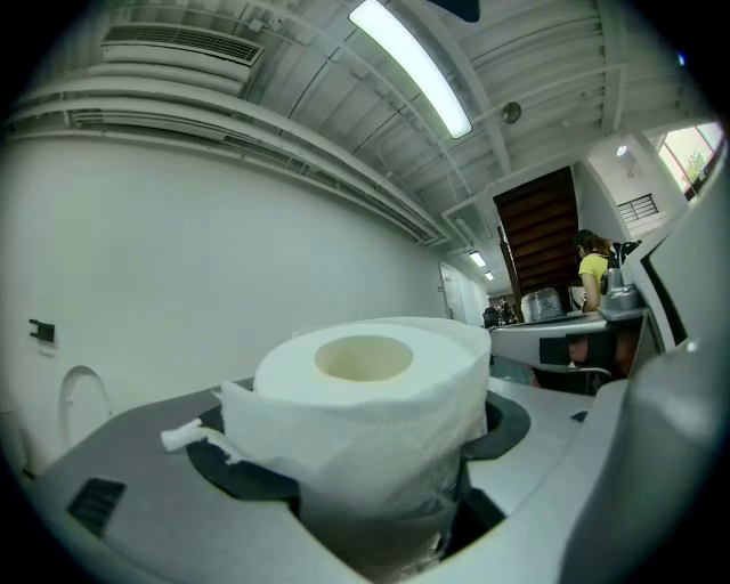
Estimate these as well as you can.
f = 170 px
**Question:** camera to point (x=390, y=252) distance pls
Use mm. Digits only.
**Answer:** 2371

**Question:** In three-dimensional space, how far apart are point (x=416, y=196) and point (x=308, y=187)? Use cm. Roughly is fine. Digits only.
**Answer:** 165

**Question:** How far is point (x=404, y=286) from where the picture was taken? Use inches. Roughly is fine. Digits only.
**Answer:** 94

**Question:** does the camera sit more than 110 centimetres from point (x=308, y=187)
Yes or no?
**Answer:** Yes.

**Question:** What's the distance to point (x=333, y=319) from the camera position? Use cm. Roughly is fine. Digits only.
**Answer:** 148

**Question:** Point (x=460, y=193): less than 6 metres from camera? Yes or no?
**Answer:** Yes.

